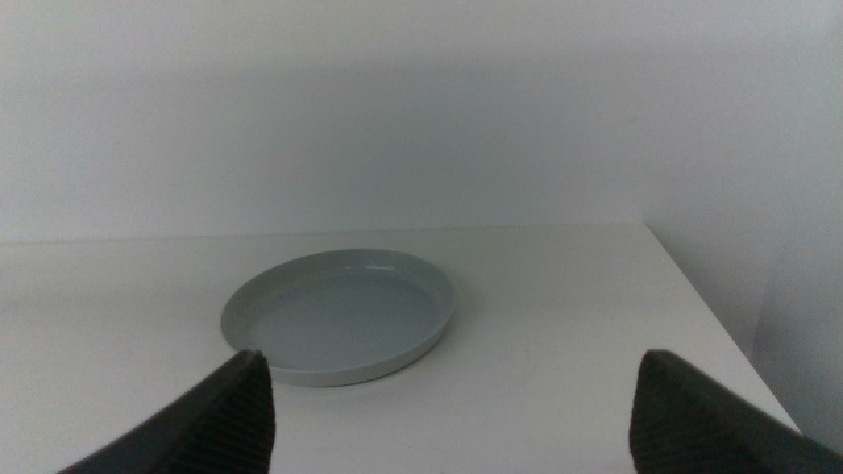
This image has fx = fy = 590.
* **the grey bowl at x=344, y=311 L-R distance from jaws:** Left by 2.9 inches.
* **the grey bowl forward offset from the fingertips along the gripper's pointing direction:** 13.6 inches.
